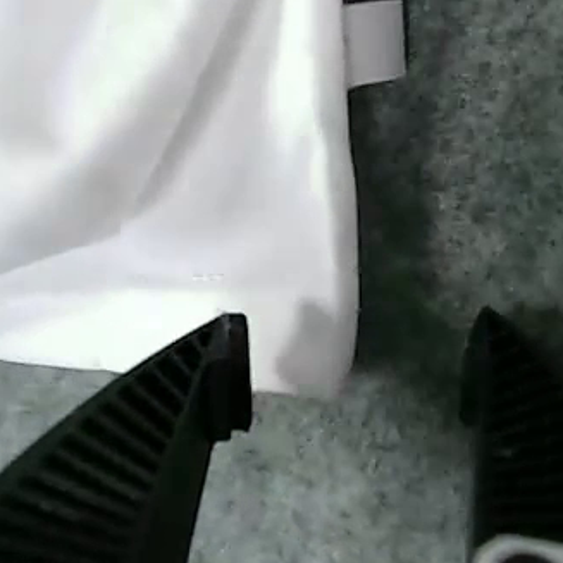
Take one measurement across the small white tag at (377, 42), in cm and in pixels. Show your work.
True size ≈ 1.2 cm
Opposite edges: (345, 44), (406, 42)
Size in pixels = √((406 − 345)² + (44 − 42)²) = 61 px
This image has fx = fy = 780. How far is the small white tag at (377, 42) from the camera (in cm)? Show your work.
Distance from the camera = focal length × true size / size in pixels = 780 × 1.2 / 61 = 15.3 cm
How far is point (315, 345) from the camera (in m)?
0.152
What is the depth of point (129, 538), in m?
0.085
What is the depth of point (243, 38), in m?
0.165
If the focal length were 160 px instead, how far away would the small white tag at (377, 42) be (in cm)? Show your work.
Distance from the camera = focal length × true size / size in pixels = 160 × 1.2 / 61 = 3.1 cm
